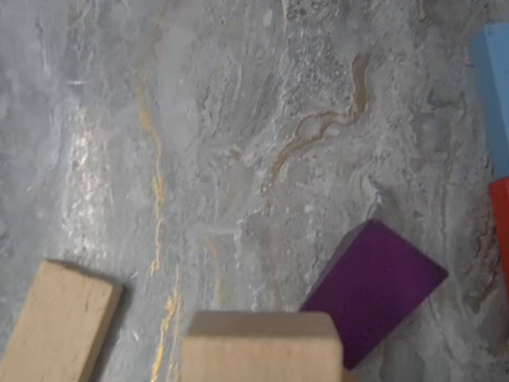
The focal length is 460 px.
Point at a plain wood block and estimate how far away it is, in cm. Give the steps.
Pixel: (41, 378)
Endpoints: (7, 346), (88, 378)
Size in pixels = √((88 - 7)² + (378 - 346)²) = 87 px
Real size ≈ 3.1 cm
Depth = focal length × real size / size in pixels = 460 × 3.1 / 87 = 16.4 cm
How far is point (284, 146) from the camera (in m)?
0.190
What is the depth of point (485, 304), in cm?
18.2
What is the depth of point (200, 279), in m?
0.179
